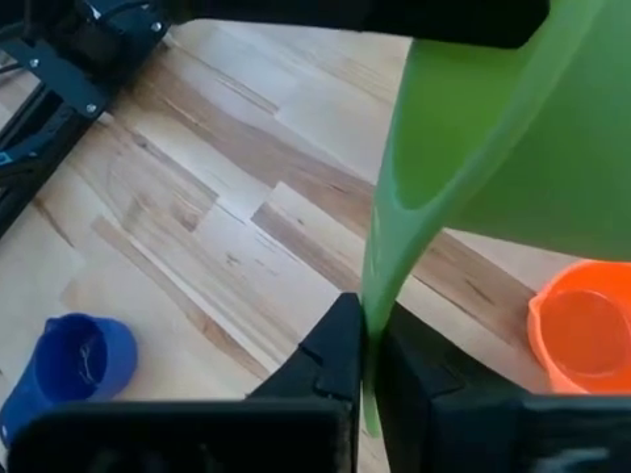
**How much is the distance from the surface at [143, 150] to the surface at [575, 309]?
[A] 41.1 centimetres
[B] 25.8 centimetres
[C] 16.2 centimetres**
A

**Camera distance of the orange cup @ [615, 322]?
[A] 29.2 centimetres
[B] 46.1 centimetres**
A

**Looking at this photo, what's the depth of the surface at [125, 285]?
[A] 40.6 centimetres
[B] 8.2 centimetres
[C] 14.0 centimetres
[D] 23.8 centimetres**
A

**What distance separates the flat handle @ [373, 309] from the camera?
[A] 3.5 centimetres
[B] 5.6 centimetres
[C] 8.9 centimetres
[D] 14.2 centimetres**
C

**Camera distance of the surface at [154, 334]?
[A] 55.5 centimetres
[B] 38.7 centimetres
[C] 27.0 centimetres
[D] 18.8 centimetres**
B

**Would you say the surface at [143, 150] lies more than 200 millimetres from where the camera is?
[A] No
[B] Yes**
B

